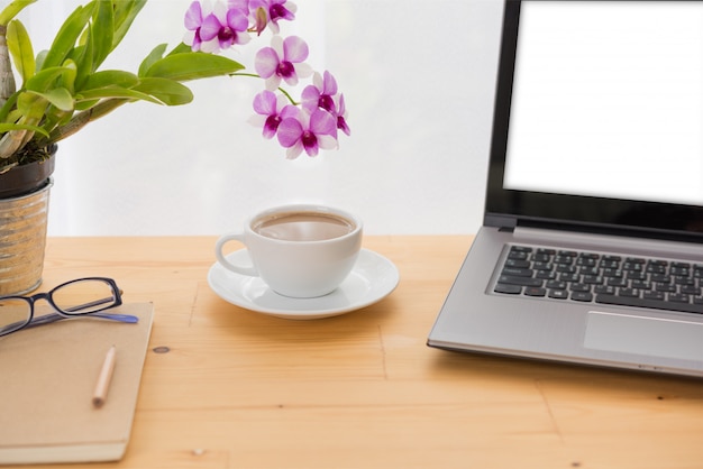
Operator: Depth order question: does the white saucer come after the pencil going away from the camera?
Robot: Yes.
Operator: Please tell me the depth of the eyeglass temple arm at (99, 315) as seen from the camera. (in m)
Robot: 0.965 m.
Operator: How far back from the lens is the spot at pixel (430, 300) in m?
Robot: 1.044 m.
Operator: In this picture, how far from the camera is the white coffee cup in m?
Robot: 0.976 m.
